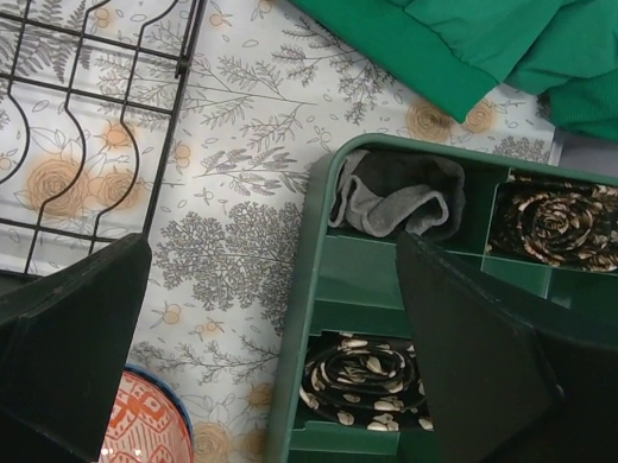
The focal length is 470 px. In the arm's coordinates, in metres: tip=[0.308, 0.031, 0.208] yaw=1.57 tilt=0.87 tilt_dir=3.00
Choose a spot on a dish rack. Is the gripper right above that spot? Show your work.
Dish rack: pixel (39, 103)
Spot straight below the gripper: (231, 204)
Error right in the picture ≈ -0.131 m
Error up in the picture ≈ 0.071 m
Picture right, in the arm's axes = (cos(yaw), sin(yaw)) = (cos(1.57), sin(1.57)) = (0.001, 1.000)
Picture up, in the arm's axes = (-sin(yaw), cos(yaw)) = (-1.000, 0.001)
Move = error right * picture right + error up * picture up = -0.131 * (0.001, 1.000) + 0.071 * (-1.000, 0.001) = (-0.071, -0.131) m
Target = tip + move = (0.308, 0.031) + (-0.071, -0.131) = (0.237, -0.100) m
Distance to move = sqrt((-0.071)^2 + (-0.131)^2) = 0.149 m
Lined up (within 0.02 m)? 0.149 >= 0.02, so no
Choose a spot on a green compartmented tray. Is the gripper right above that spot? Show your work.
Green compartmented tray: pixel (345, 290)
Spot straight below the gripper: (231, 204)
Error right in the picture ≈ 0.087 m
Error up in the picture ≈ -0.067 m
Picture right, in the arm's axes = (cos(yaw), sin(yaw)) = (cos(1.57), sin(1.57)) = (0.001, 1.000)
Picture up, in the arm's axes = (-sin(yaw), cos(yaw)) = (-1.000, 0.001)
Move = error right * picture right + error up * picture up = 0.087 * (0.001, 1.000) + (-0.067) * (-1.000, 0.001) = (0.067, 0.087) m
Target = tip + move = (0.308, 0.031) + (0.067, 0.087) = (0.375, 0.118) m
Distance to move = sqrt(0.067^2 + 0.087^2) = 0.110 m
Lined up (within 0.02 m)? 0.110 >= 0.02, so no
